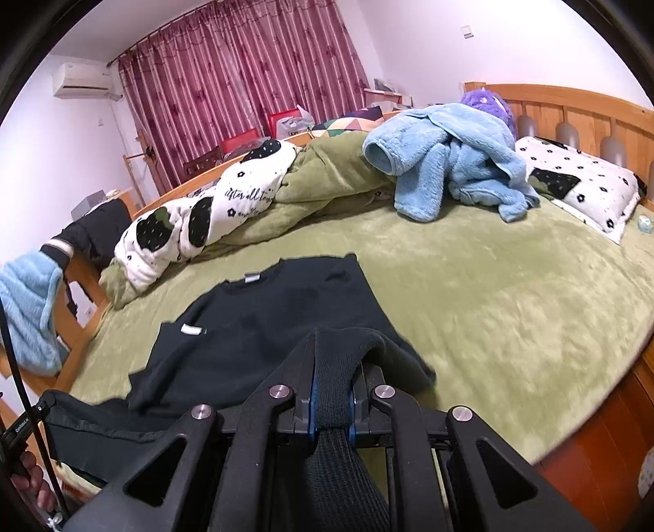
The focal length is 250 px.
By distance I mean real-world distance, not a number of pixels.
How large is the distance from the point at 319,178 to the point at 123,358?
2.476 feet

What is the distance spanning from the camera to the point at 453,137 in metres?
0.556

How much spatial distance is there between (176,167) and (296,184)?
2165 millimetres

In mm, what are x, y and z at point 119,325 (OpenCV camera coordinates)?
(-737, 161, 630)

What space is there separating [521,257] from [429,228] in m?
0.233

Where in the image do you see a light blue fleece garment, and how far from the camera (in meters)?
[450,164], 0.564 meters

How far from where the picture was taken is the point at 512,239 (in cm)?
43.9

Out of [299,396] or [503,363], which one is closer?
[299,396]

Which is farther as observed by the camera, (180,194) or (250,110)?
(250,110)

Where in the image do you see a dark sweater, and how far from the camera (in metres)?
(266, 327), 0.407 metres

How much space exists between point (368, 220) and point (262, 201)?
32.2 cm

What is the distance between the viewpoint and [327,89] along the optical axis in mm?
1958

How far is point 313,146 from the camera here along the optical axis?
2.339 ft

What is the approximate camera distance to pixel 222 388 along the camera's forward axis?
0.313 metres

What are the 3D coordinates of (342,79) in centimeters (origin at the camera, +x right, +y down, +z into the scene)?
(10.3, -197.3, 191.8)

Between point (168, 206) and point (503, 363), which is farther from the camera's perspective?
point (168, 206)

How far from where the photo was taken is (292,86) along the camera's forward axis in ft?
6.098

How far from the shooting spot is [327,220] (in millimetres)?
759

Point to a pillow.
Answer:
[581,184]

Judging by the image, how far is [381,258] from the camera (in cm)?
52.2
